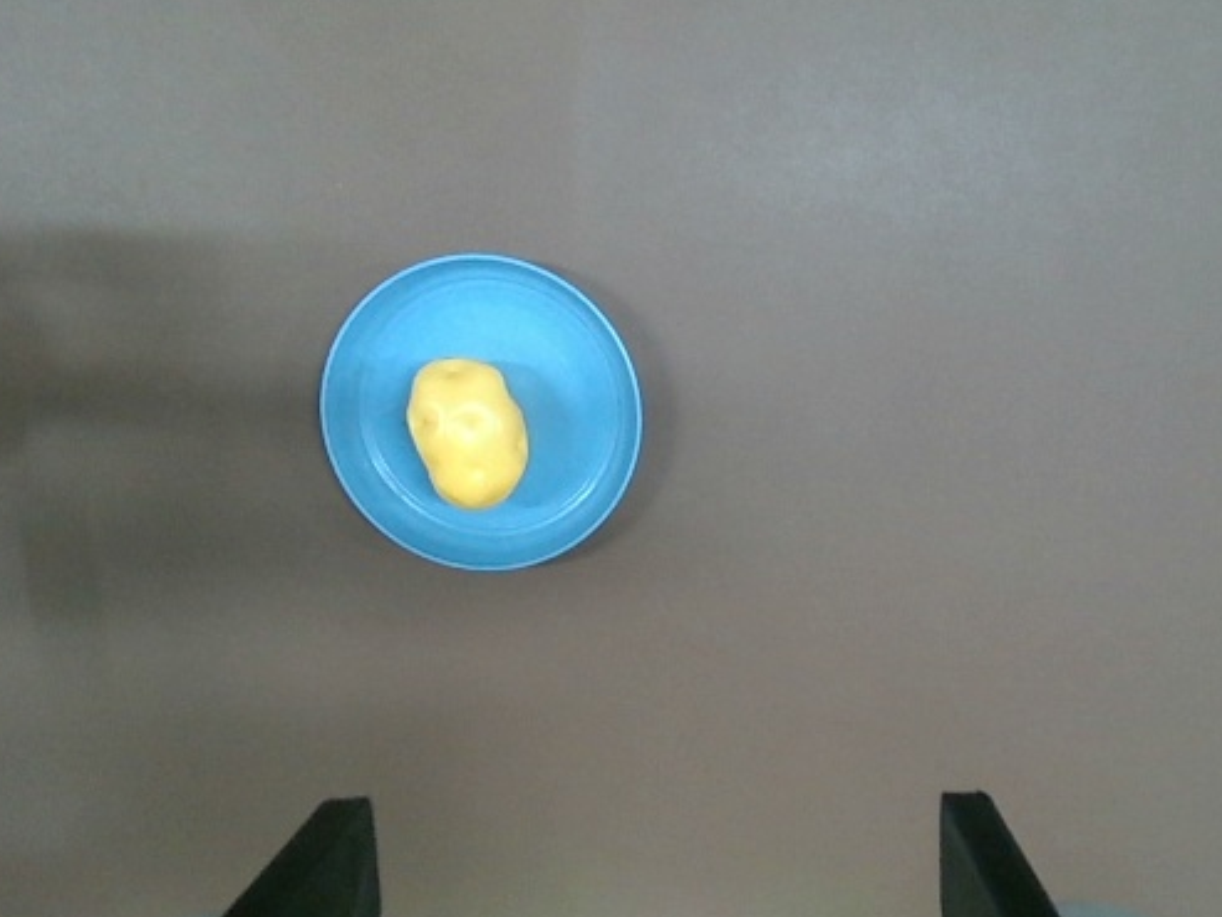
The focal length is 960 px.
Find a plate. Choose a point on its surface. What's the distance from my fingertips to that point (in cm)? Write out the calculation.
Where the fingertips would meet: at (659, 811), depth ≈ 16.4 cm
Plate: at (504, 311), depth ≈ 59.2 cm
Ahead = object depth − fingertip depth = 59.2 − 16.4 = 42.8 cm
Right of the fingertips ≈ -12.4 cm
Down from the fingertips ≈ -15.3 cm
Distance = √(ahead² + right² + down²) = √(42.8² + (-12.4)² + (-15.3)²) = 47.1 cm
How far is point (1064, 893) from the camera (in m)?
0.69
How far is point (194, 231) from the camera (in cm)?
58.7
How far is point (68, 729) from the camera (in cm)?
65.8
